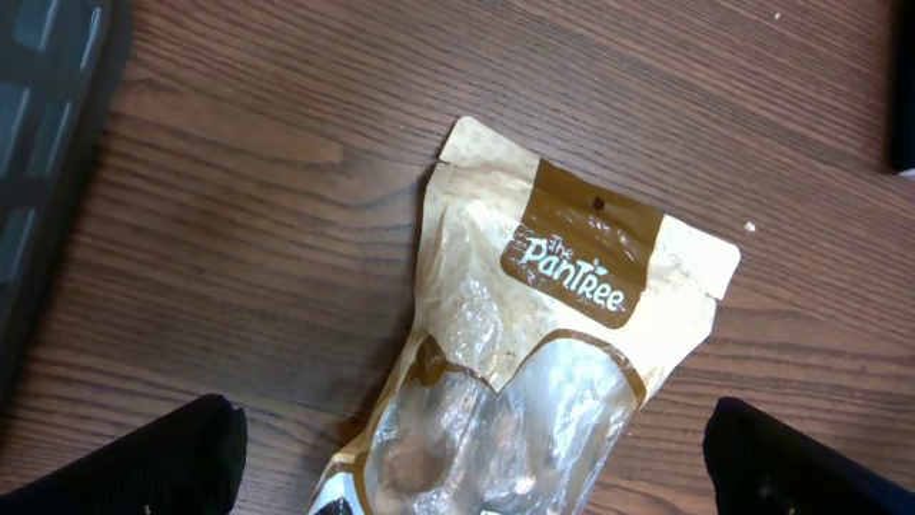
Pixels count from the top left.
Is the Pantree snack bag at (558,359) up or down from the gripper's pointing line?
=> It's down.
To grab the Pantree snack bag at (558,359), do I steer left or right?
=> I'm going with right.
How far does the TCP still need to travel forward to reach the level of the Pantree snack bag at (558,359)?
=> Approximately 3.9 inches.
